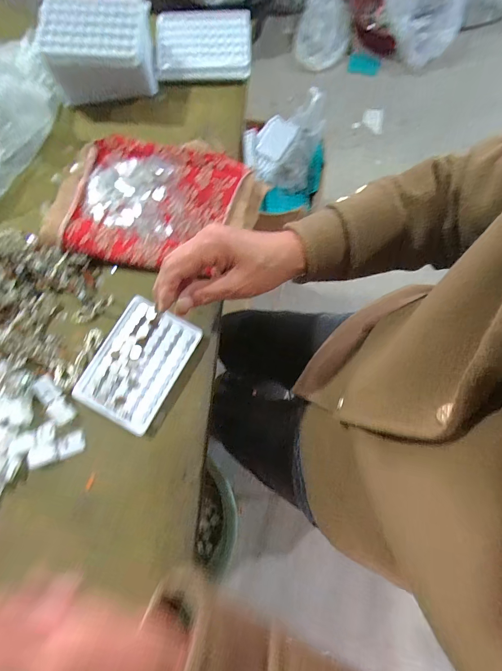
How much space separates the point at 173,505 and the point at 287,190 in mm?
871

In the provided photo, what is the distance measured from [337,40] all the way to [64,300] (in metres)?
1.515

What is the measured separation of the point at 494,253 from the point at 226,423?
551 mm

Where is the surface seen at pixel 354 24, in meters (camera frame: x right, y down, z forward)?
(0.417, -1.240, 1.261)

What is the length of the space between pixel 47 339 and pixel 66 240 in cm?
11.7

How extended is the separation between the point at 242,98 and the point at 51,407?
0.504m

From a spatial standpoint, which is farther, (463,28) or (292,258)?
(463,28)

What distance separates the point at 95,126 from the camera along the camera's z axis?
0.436 meters

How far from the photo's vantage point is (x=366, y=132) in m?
1.302

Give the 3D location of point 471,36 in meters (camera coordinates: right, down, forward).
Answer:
(0.867, -1.171, 1.228)

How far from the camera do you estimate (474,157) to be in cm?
27.4

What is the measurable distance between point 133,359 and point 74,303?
10.5 centimetres

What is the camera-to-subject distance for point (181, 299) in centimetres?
28.1

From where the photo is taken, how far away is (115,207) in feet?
1.289

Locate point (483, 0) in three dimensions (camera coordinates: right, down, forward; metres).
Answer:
(0.865, -1.240, 1.163)

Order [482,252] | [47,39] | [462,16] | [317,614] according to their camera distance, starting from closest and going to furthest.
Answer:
[482,252]
[47,39]
[317,614]
[462,16]

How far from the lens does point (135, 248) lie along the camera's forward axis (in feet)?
1.228

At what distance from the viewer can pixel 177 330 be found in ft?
1.177

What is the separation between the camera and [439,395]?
20.9 centimetres

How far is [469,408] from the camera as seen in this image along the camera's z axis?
0.175 m

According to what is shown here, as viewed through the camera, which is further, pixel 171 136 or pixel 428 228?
pixel 171 136

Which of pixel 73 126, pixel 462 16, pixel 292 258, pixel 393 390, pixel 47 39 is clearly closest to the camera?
pixel 393 390

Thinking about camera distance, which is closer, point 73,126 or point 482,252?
point 482,252
